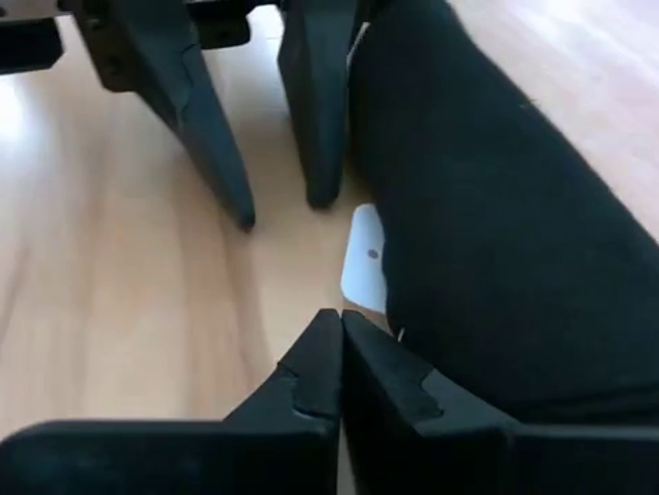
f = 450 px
### What is the distance between the camera and the white tag seen at [365, 256]?
a. 5 inches
b. 11 inches
c. 7 inches
a.

### Work out how far pixel [637, 145] is from the camera's viewpoint.
a. 4 inches
b. 6 inches
b.

### At what distance from the camera does pixel [73, 400] appear?
a. 2 inches
b. 4 inches
b.

### At what distance from the camera does pixel [271, 341] appear?
a. 4 inches
b. 25 inches
c. 8 inches
d. 14 inches
a.

### Need depth of pixel [188, 217] from the camera.
a. 1 inch
b. 5 inches
c. 3 inches
d. 2 inches
b.

